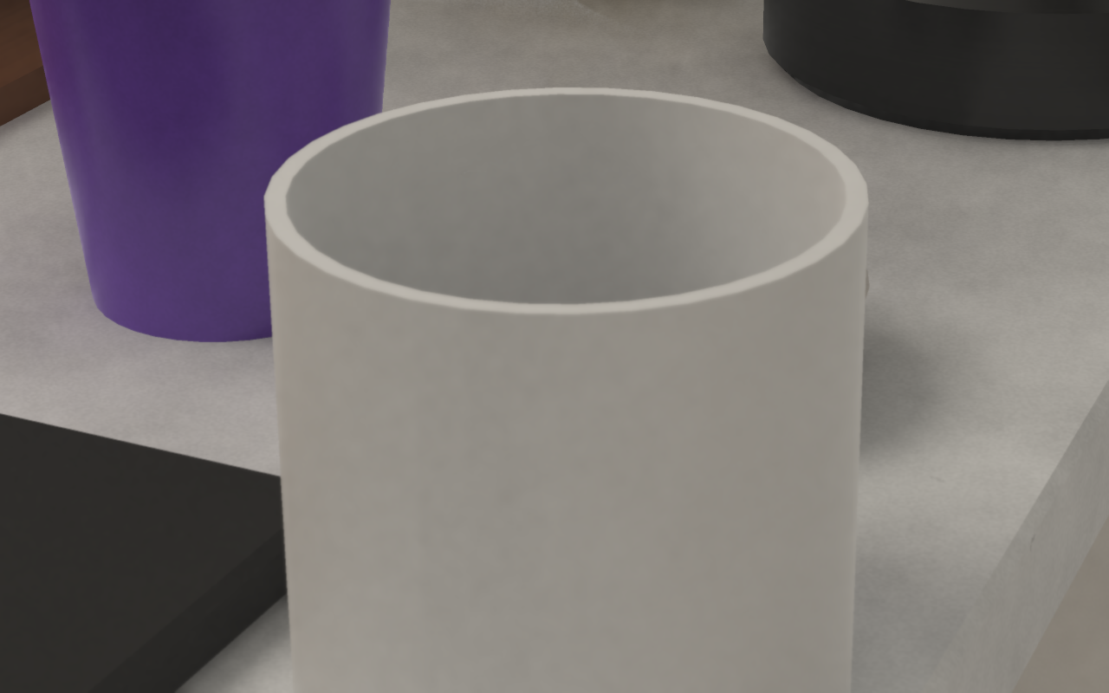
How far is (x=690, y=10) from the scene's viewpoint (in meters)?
0.730

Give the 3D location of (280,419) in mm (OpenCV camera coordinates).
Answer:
(-39, 10, 409)

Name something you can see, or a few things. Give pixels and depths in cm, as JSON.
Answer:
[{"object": "mug", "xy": [569, 423], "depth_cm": 37.4}]

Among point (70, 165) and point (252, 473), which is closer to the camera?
point (252, 473)

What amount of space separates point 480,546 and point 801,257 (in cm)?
5.8

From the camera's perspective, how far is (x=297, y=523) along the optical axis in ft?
1.341

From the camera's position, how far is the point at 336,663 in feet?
1.339

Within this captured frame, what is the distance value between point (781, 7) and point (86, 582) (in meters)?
0.286

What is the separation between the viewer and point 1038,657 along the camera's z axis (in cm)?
118.0

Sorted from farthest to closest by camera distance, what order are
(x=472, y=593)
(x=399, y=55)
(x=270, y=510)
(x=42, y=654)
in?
(x=399, y=55), (x=270, y=510), (x=42, y=654), (x=472, y=593)

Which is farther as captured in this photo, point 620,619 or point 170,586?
point 170,586

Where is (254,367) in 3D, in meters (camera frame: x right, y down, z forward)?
(-0.056, 0.004, 0.541)

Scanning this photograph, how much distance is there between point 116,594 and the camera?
440 millimetres

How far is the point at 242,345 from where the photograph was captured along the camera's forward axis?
0.550 m

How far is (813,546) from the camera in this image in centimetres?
40.1

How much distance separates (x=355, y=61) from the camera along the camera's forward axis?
1.765 feet

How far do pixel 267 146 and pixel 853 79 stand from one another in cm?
17.3

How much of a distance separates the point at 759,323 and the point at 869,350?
17.1 centimetres
